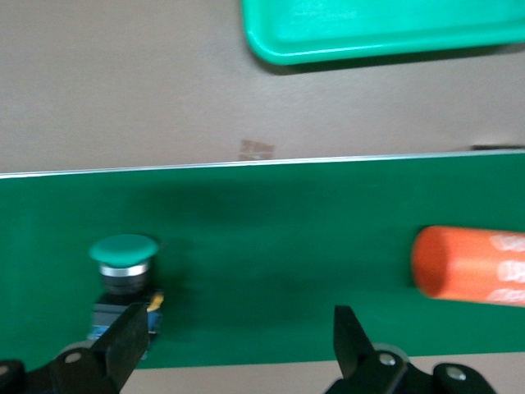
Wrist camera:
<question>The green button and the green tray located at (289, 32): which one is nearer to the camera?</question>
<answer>The green button.</answer>
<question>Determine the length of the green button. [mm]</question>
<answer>42 millimeters.</answer>
